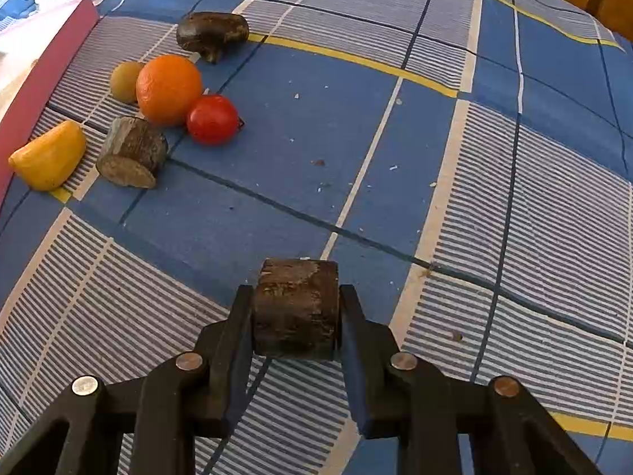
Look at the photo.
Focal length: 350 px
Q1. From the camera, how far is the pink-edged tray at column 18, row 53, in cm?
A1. About 25.8 centimeters

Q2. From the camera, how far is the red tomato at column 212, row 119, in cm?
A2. About 16.5 centimeters

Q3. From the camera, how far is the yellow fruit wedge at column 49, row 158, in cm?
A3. About 15.7 centimeters

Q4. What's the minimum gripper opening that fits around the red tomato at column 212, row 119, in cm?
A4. About 2.6 centimeters

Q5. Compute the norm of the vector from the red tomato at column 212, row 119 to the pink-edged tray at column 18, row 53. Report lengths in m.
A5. About 0.297 meters

